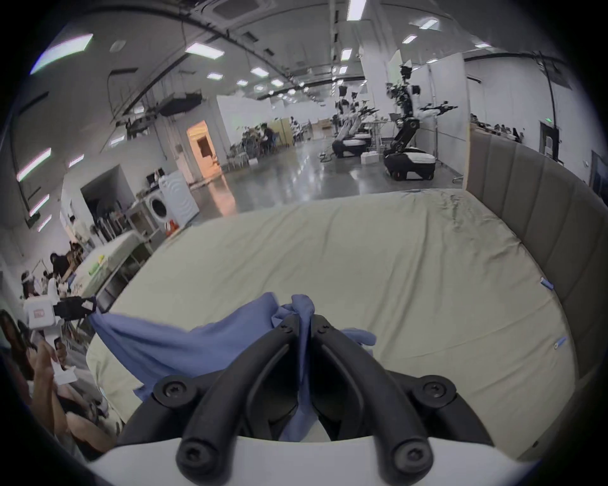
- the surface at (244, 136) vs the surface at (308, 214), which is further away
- The surface at (244, 136) is further.
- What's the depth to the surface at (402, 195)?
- Estimated at 2.6 feet.
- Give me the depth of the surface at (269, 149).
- Roughly 20.6 feet from the viewpoint.
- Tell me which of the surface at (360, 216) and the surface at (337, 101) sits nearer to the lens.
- the surface at (360, 216)
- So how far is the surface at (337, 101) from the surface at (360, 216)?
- Close to 11.6 feet.
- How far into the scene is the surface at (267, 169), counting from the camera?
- Somewhere near 14.1 feet.
